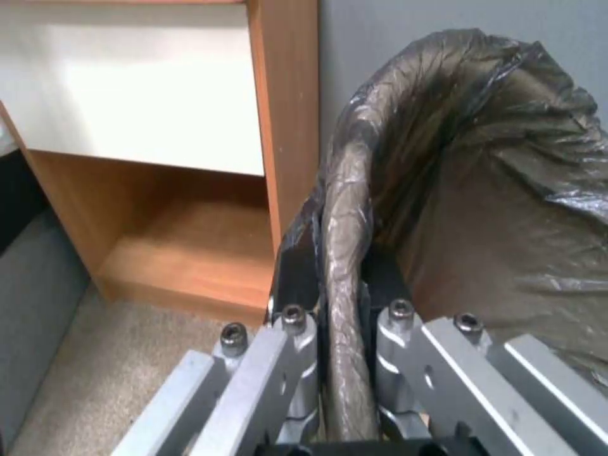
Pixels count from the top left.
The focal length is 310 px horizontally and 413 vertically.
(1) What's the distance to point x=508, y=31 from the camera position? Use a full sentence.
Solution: From the viewpoint of this photo, point x=508, y=31 is 0.525 meters away.
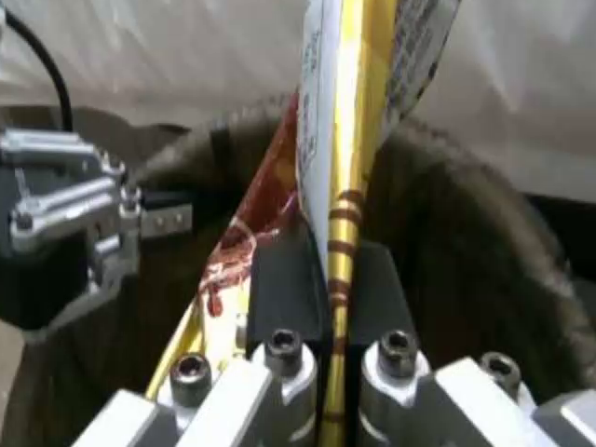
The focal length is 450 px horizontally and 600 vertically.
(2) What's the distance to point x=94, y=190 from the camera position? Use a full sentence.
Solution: From the viewpoint of this photo, point x=94, y=190 is 0.173 meters away.
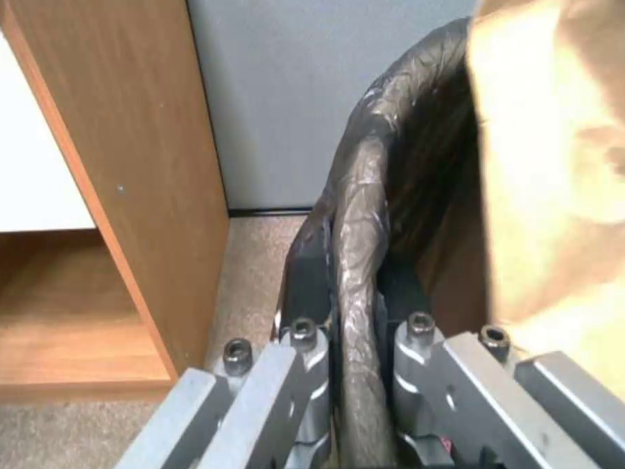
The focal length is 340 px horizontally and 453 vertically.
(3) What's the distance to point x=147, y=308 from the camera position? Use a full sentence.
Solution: From the viewpoint of this photo, point x=147, y=308 is 0.329 meters away.
